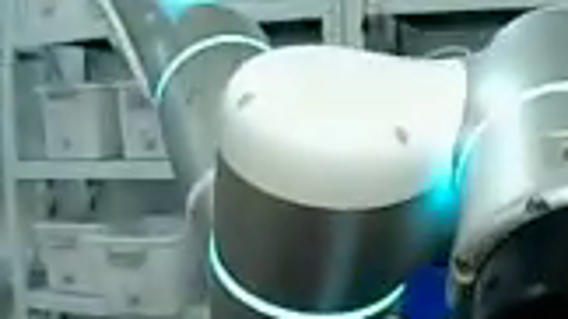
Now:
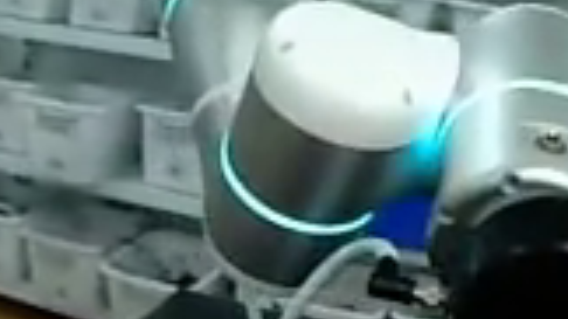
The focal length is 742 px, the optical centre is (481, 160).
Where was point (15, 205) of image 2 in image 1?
out of view
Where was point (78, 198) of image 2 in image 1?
out of view
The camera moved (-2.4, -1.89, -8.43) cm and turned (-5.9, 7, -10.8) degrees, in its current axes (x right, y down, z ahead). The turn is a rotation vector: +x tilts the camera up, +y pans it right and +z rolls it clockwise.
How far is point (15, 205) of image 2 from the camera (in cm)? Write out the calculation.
In image 1: out of view, so can't triangulate
Depth by eye ≈ 211.2 cm
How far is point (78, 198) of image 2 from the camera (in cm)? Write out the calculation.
In image 1: out of view, so can't triangulate
Depth by eye ≈ 230.1 cm
